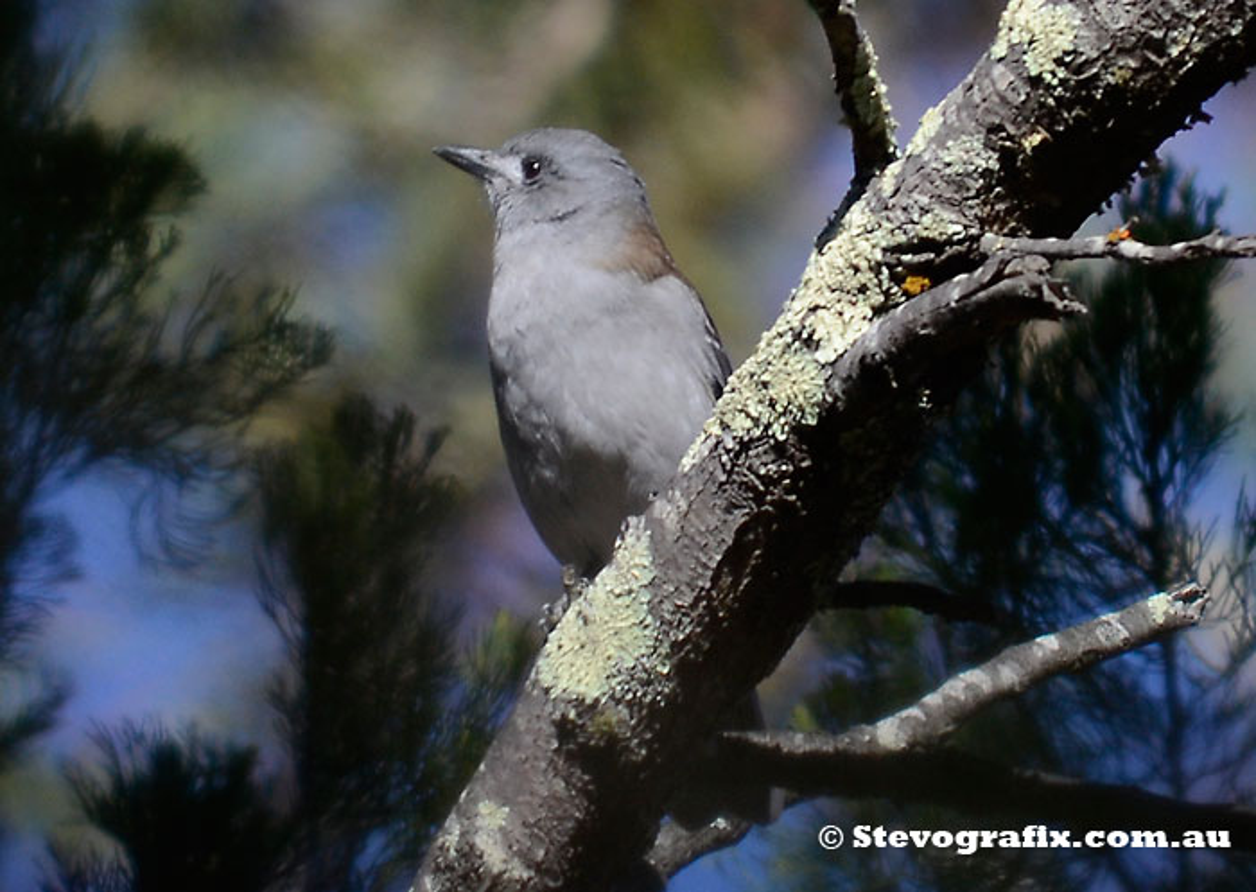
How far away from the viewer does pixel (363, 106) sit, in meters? 1.08 m
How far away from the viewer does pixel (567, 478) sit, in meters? 0.92 m
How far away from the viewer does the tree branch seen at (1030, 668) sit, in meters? 0.74 m
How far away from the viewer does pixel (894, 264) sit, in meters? 0.64 m
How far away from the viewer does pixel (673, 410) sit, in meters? 0.91 m
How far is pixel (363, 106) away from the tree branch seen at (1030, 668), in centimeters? 49 cm
